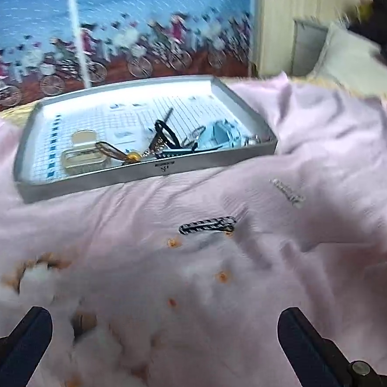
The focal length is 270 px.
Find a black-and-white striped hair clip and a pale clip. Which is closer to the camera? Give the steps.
Black-and-white striped hair clip: at (207, 225), depth ~ 25.9 cm
Pale clip: at (288, 192), depth ~ 28.9 cm
Depths: 25.9 < 28.9
Answer: black-and-white striped hair clip
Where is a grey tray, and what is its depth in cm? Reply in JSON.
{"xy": [90, 183], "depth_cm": 30.6}
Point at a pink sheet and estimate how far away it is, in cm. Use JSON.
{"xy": [161, 287], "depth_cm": 19.5}
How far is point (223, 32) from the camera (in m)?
0.899
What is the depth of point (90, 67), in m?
0.899
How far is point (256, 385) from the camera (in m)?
0.145
